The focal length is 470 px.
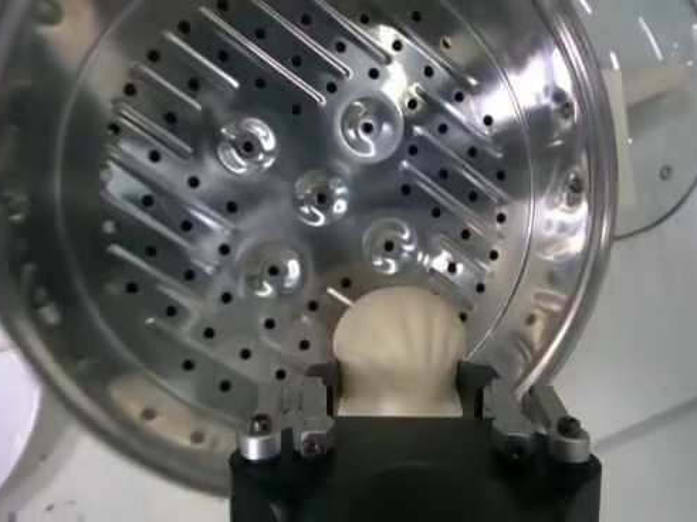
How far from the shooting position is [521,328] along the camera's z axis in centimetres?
26.4

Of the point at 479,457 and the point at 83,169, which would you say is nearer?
the point at 479,457

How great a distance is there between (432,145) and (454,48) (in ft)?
0.197

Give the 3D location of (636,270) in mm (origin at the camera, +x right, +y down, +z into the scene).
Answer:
(314, 10, 484)

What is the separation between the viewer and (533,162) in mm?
273

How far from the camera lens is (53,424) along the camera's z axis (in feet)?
1.306

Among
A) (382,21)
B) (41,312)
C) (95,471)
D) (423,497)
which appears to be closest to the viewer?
(423,497)

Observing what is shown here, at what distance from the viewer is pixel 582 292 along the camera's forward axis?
233mm

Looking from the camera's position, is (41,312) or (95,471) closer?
(41,312)

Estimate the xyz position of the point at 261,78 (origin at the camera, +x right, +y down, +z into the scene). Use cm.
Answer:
(-4.8, -10.2, 26.3)

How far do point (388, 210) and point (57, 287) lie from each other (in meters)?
0.176

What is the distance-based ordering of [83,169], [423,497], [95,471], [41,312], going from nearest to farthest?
[423,497] → [41,312] → [83,169] → [95,471]

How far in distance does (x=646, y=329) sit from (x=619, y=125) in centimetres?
33.8

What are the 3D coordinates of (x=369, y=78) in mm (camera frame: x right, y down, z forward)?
(13, -107, 274)

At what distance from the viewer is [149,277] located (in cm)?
25.5

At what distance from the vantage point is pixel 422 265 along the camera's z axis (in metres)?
0.286

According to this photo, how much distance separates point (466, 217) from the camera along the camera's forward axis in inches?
11.29

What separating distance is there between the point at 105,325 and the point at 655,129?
0.525 meters

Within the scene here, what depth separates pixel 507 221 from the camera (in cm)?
28.7

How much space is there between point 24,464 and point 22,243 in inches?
10.85

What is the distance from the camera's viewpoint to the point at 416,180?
0.281m

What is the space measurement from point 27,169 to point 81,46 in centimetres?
6.5

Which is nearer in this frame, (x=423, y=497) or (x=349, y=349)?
(x=423, y=497)
